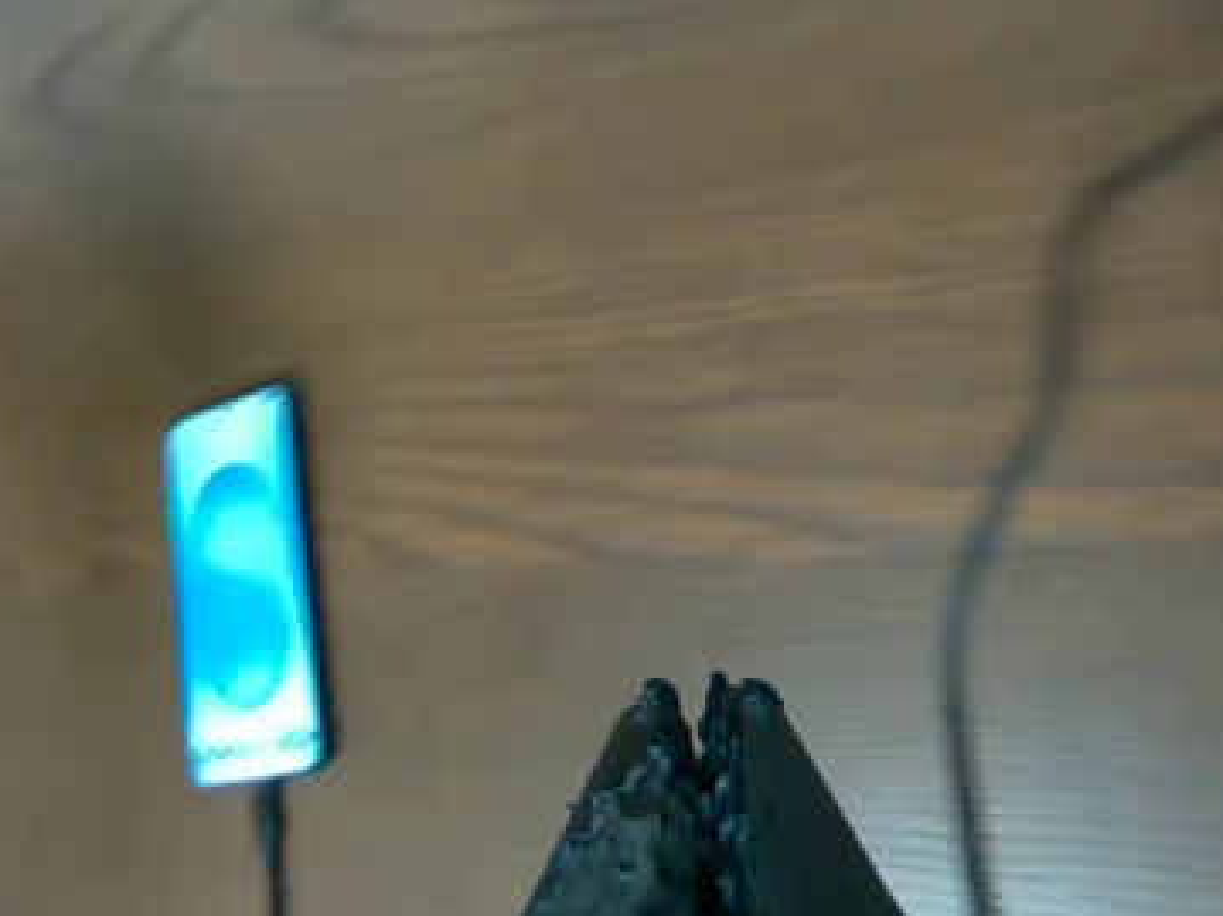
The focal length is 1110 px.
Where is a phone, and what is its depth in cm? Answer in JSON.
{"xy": [233, 454], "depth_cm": 46.4}
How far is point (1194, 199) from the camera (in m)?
0.32
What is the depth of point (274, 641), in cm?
44.0
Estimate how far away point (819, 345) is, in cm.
36.3
